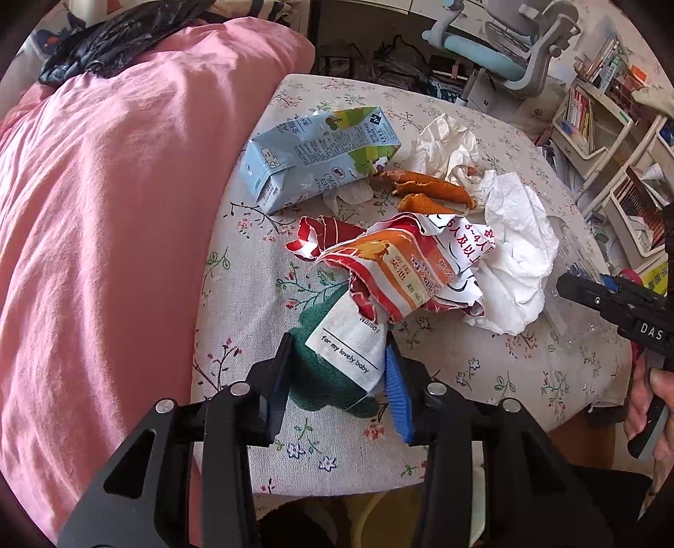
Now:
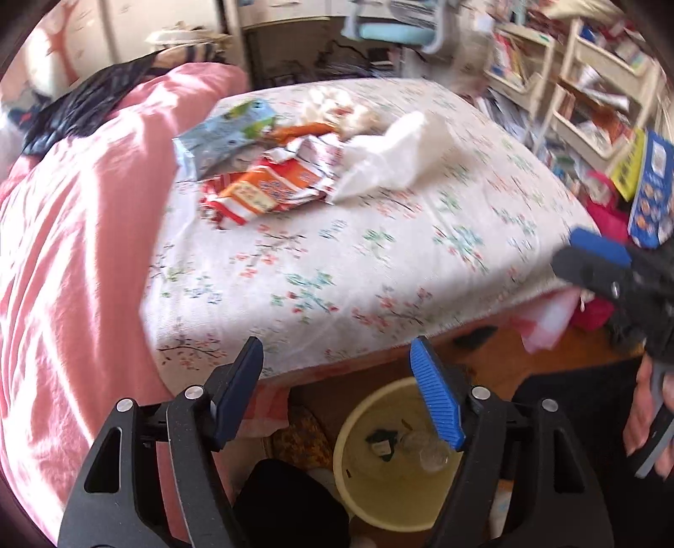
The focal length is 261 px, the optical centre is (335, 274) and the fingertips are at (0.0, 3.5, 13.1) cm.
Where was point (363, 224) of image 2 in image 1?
[496, 364]
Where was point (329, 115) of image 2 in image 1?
[460, 172]
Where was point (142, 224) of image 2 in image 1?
[176, 275]
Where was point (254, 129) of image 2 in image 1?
[366, 157]
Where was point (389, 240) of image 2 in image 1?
[512, 391]
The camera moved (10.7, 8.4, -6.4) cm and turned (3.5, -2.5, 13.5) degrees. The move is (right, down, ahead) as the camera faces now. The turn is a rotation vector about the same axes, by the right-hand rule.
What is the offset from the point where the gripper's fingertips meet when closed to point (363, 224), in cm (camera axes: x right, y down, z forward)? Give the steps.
Match in image 1: (496, 364)
Lens distortion: too large to triangulate
Estimated depth ≈ 20.1 cm
Right of the camera = (x - centre x) × depth / focal length = (363 - 335) × 20.1 / 261 = 2.2 cm
Down from the camera = (y - centre y) × depth / focal length = (224 - 274) × 20.1 / 261 = -3.9 cm
Offset = (right, down, depth) - fingertips = (2.2, -3.9, 20.1) - (0.0, 3.5, 13.1) = (2.2, -7.4, 7.0) cm
Between the fingers? no
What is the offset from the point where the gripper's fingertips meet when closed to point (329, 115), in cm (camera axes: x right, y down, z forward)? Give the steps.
Match in image 1: (460, 172)
Lens distortion: too large to triangulate
Estimated depth ≈ 27.2 cm
Right of the camera ≈ -0.7 cm
Down from the camera ≈ -19.1 cm
Offset = (right, down, depth) - fingertips = (-0.7, -19.1, 27.2) - (0.0, 3.5, 13.1) = (-0.7, -22.6, 14.1) cm
Between the fingers? no
